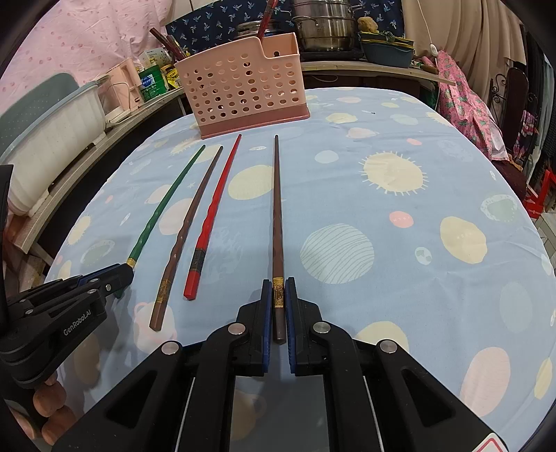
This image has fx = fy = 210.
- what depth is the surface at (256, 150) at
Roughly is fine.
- 10 inches.
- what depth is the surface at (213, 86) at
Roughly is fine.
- 10 inches.
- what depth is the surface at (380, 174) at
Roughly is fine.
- 7 inches.
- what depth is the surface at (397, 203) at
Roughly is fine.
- 6 inches.
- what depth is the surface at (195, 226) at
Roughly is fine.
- 7 inches.
